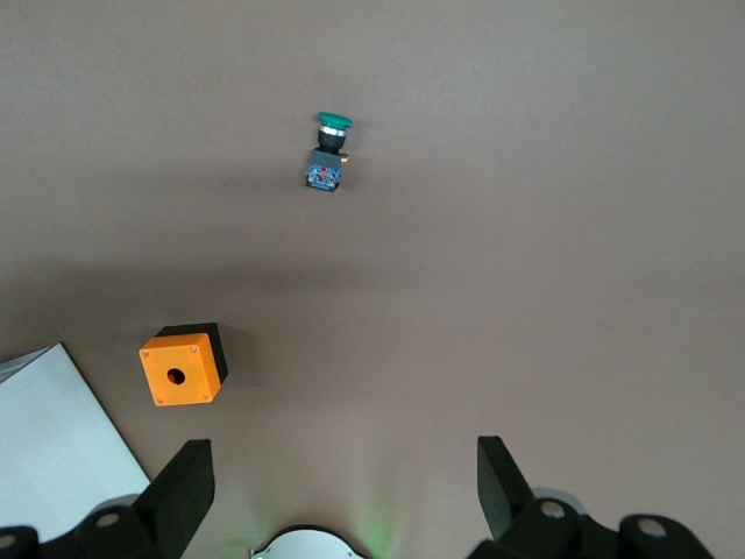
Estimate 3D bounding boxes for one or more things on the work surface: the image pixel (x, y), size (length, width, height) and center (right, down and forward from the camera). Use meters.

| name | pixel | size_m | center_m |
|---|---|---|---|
| orange box | [182, 365] | [0.083, 0.079, 0.064] | [-0.228, 0.100, 0.560] |

